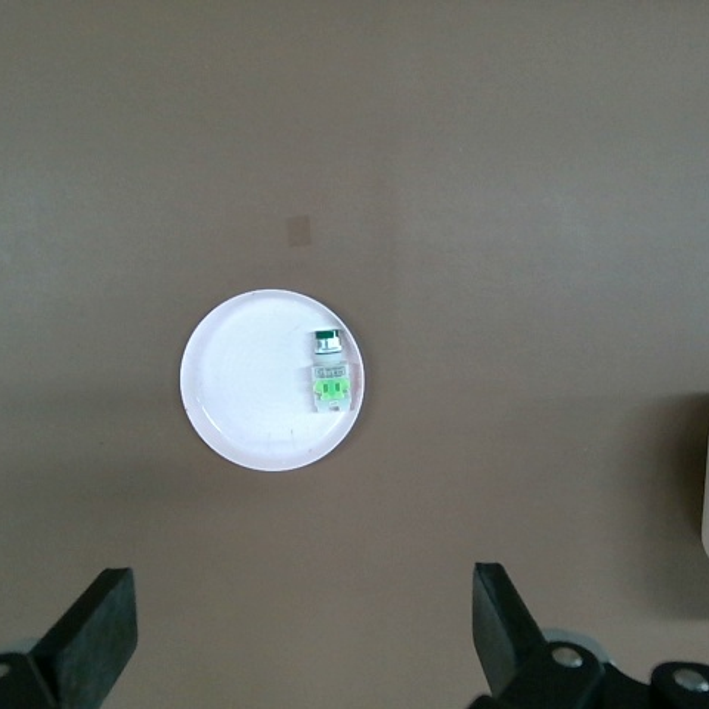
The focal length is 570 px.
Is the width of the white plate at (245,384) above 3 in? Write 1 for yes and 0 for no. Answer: 1
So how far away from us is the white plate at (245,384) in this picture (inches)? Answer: 23.2
